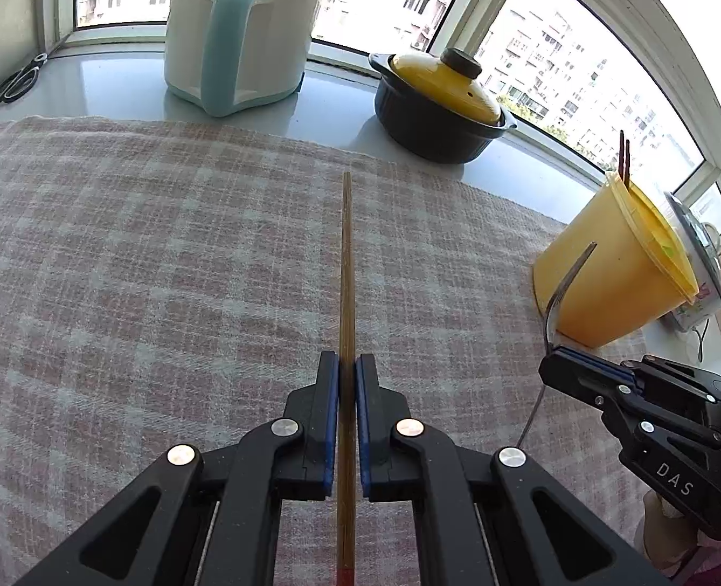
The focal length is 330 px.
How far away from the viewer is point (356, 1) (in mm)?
353

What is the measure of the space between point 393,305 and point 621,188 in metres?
0.217

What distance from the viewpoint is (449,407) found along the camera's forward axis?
21.3 cm

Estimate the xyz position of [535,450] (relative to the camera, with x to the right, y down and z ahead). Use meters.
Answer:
(0.140, 0.126, 0.217)

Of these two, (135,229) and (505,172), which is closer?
(135,229)

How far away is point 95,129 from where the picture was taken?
0.717ft

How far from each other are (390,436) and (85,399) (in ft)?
0.566

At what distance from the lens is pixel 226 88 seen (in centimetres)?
22.8

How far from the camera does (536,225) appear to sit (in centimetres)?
37.7

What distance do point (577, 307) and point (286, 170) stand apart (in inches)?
11.39

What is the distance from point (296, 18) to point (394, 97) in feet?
0.443

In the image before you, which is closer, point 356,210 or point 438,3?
point 356,210

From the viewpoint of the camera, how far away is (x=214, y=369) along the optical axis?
0.173m

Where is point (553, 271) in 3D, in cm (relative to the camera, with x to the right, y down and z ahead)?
(18.6, -1.9, 28.1)

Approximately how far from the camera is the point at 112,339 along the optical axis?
0.156 m

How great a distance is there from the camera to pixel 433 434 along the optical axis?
3.05 inches

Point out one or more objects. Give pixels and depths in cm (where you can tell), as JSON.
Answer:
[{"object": "checked cloth", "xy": [128, 289], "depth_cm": 17.3}, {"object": "white cutting board", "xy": [4, 19]}, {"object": "long wooden chopstick", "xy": [346, 273]}, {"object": "yellow lid", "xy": [440, 83], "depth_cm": 28.8}, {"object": "yellow utensil holder", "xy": [618, 273], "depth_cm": 20.8}]

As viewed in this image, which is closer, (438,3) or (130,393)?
(130,393)
